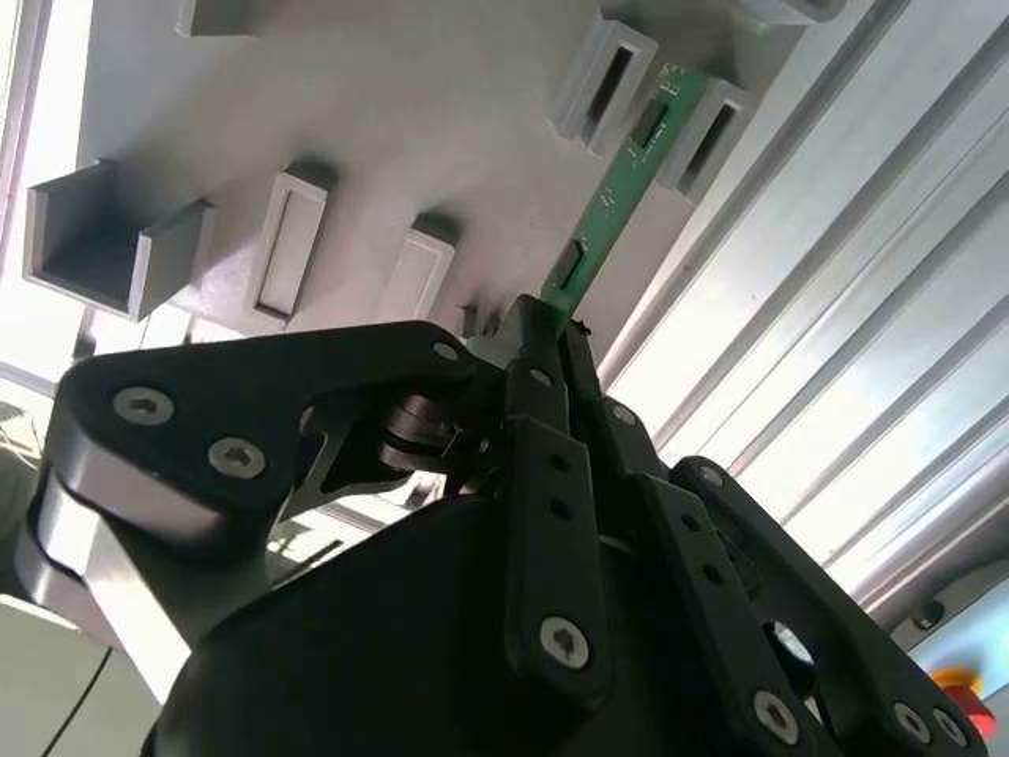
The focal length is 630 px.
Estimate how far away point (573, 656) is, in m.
0.065
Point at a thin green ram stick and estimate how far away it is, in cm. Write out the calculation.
Pixel: (681, 87)
Edges: (558, 308), (688, 71)
Size in pixels = √((688 − 558)² + (308 − 71)²) = 270 px
Actual size ≈ 6.5 cm
Depth = focal length × actual size / size in pixels = 630 × 6.5 / 270 = 15.2 cm
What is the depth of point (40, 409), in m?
0.279
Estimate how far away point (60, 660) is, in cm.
130.6
